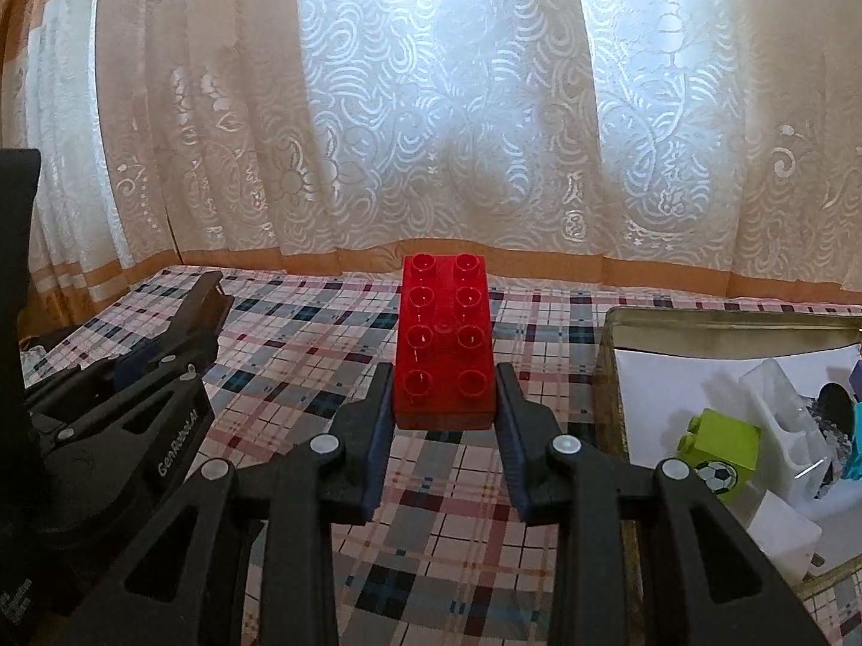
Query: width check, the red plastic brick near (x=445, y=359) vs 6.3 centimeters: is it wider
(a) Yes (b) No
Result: (b) No
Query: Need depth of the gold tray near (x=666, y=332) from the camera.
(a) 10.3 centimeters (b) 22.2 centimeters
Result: (b) 22.2 centimeters
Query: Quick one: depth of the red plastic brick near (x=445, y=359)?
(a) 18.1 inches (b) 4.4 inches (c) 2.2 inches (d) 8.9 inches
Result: (b) 4.4 inches
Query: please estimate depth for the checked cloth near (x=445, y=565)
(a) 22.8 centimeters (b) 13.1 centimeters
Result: (b) 13.1 centimeters
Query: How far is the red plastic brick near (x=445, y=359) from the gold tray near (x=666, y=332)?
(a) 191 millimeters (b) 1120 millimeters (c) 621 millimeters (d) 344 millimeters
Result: (a) 191 millimeters
